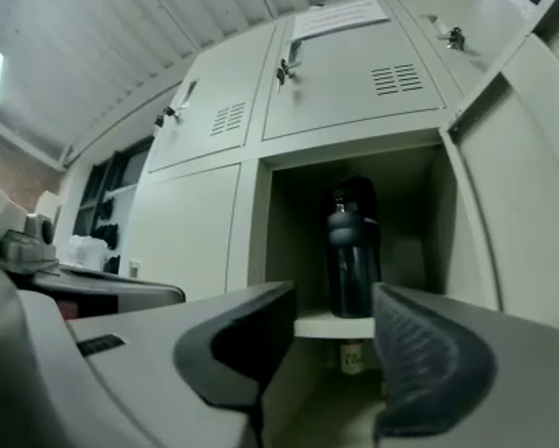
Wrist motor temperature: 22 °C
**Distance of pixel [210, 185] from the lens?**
31.5cm

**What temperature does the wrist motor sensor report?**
The wrist motor sensor reports 22 °C.

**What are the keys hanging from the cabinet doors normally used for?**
Locking and unlocking the doors

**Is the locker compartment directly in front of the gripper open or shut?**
The compartment in front of the gripper is open.

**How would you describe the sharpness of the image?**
Slightly soft and blurry

